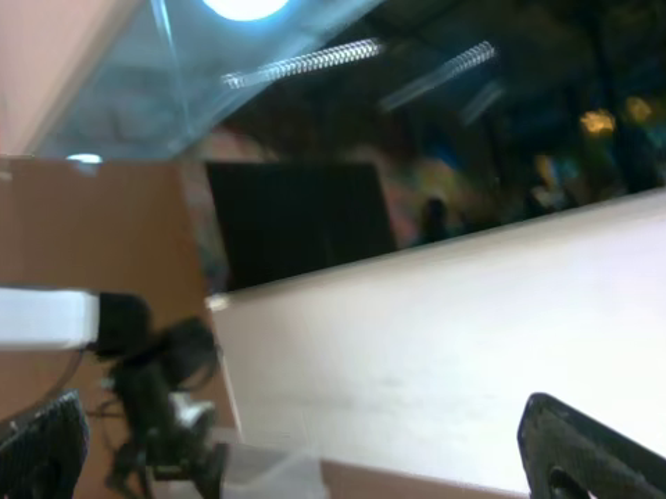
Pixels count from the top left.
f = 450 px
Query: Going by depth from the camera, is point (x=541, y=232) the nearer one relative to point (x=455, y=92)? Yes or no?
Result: yes
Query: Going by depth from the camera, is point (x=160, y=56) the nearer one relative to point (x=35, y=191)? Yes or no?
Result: no
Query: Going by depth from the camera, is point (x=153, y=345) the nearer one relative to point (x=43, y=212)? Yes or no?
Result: yes
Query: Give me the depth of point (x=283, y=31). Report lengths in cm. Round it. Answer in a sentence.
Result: Point (x=283, y=31) sits 103 centimeters from the camera.
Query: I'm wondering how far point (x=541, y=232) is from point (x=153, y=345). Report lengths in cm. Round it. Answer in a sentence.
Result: Point (x=153, y=345) and point (x=541, y=232) are 51 centimeters apart.
